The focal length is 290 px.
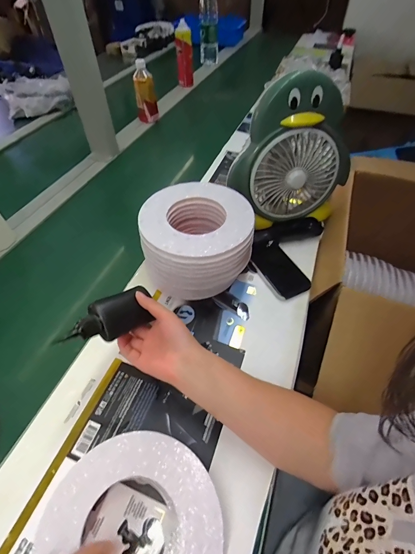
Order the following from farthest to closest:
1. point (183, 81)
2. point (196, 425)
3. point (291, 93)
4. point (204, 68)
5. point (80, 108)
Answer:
1. point (204, 68)
2. point (183, 81)
3. point (80, 108)
4. point (291, 93)
5. point (196, 425)

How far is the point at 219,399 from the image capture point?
1.167 feet

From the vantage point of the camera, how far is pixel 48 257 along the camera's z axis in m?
0.666

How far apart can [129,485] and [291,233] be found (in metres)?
0.547

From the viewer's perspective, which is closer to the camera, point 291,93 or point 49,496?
point 49,496

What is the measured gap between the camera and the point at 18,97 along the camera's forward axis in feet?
3.496

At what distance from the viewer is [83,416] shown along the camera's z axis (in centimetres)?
42.1

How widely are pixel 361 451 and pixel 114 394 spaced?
33.6cm

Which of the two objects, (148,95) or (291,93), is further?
(148,95)

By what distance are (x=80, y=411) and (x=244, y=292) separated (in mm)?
338

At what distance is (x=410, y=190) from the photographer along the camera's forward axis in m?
0.734

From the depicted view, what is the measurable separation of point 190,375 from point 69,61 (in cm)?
85.1

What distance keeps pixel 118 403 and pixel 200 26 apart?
1789mm

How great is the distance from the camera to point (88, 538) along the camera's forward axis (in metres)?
0.333

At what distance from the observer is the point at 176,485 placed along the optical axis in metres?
0.339

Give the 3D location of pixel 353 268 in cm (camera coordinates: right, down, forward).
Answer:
(41.4, -2.4, 82.5)

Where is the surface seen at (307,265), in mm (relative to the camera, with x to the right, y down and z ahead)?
(200, -22, 580)

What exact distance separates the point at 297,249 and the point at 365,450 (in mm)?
384

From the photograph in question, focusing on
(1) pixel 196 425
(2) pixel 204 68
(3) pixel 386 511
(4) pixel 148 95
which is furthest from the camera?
(2) pixel 204 68

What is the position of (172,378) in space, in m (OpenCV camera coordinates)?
(-0.043, 0.125, 0.360)

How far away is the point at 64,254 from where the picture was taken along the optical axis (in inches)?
26.78

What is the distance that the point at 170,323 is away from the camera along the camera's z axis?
14.80 inches

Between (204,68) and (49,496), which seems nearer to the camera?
(49,496)
